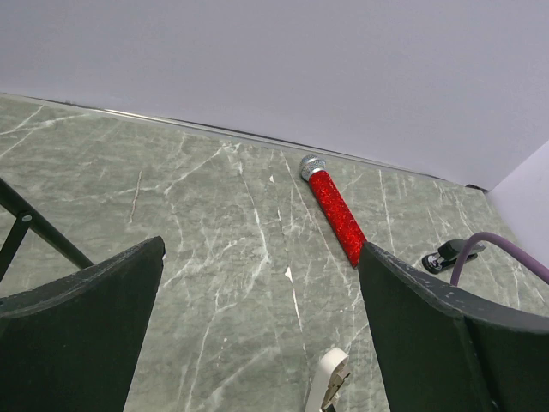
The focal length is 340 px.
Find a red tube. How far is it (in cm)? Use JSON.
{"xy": [352, 238], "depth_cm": 54.0}
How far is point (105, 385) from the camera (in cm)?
10.0
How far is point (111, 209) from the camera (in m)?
0.460
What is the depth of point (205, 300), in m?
0.418
